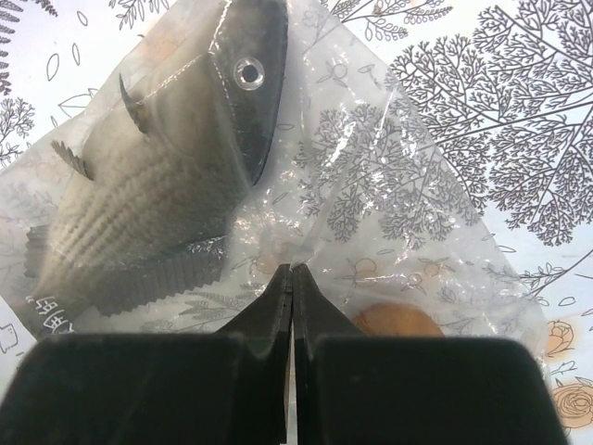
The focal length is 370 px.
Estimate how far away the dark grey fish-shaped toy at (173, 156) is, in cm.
14.2
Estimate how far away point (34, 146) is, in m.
0.174
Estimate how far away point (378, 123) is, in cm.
15.4
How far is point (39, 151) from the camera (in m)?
0.174
